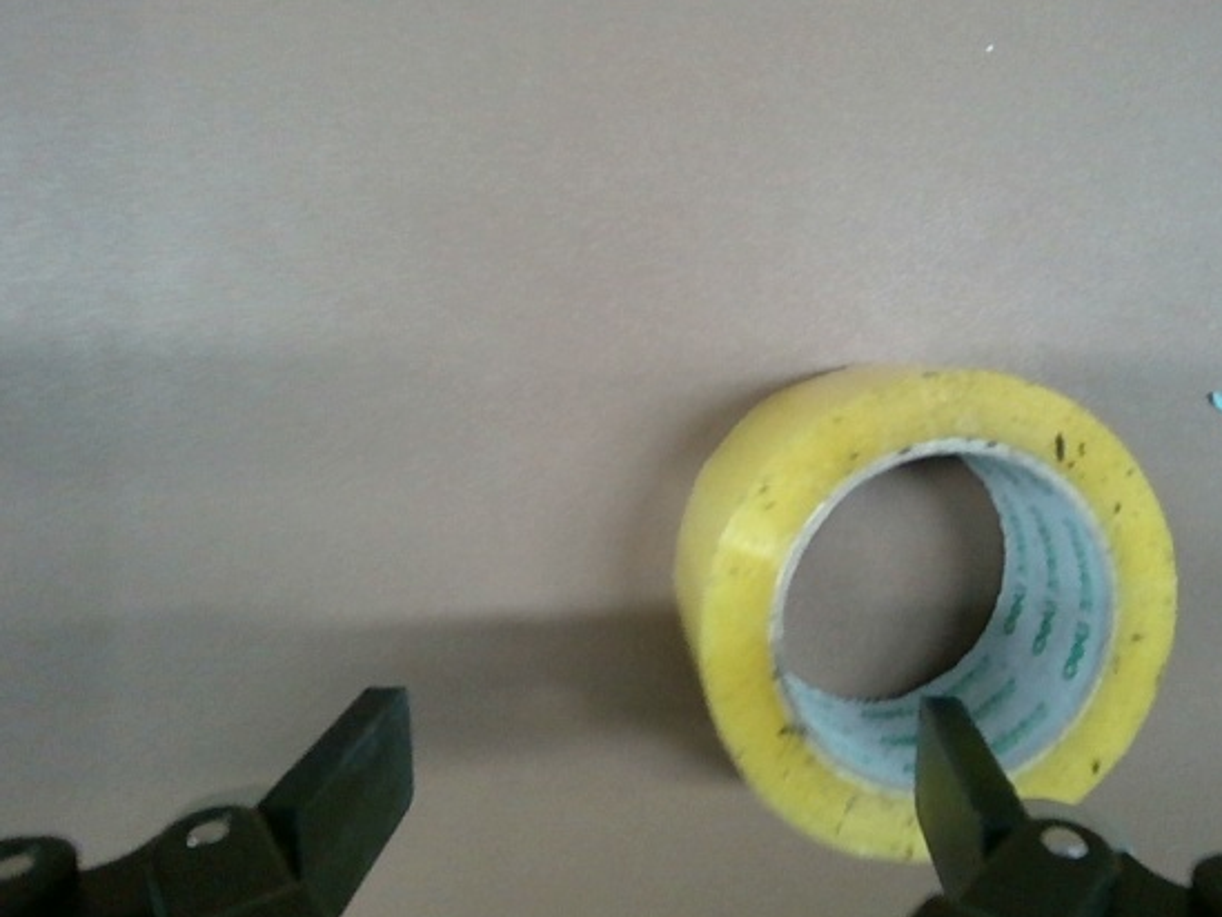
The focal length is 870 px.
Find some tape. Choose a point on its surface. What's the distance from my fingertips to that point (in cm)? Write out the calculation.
Where the fingertips would meet: at (665, 743), depth ≈ 16.4 cm
Tape: at (1056, 684), depth ≈ 20.7 cm
Ahead = object depth − fingertip depth = 20.7 − 16.4 = 4.3 cm
Right of the fingertips ≈ 9.2 cm
Down from the fingertips ≈ 0.2 cm
Straight-line distance = √(ahead² + right² + down²) = √(4.3² + 9.2² + 0.2²) = 10.2 cm
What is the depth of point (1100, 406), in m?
0.235
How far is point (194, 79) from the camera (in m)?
0.194
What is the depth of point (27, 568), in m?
0.198
